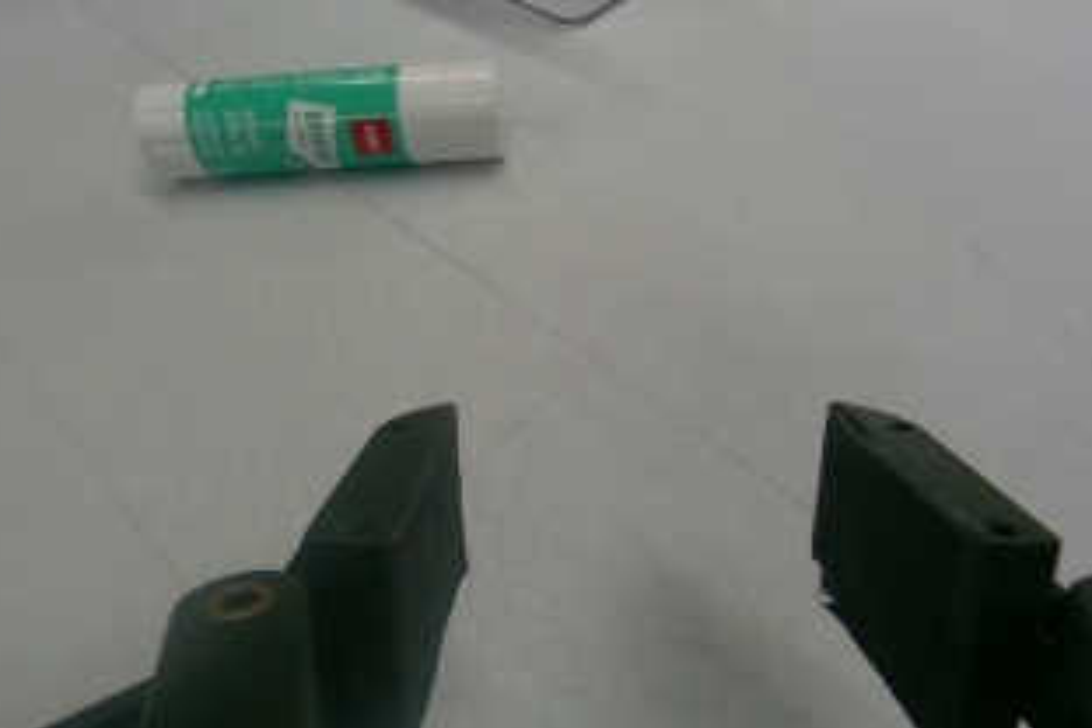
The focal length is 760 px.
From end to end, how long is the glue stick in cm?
9.5 cm

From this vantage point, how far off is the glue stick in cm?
19.7 cm

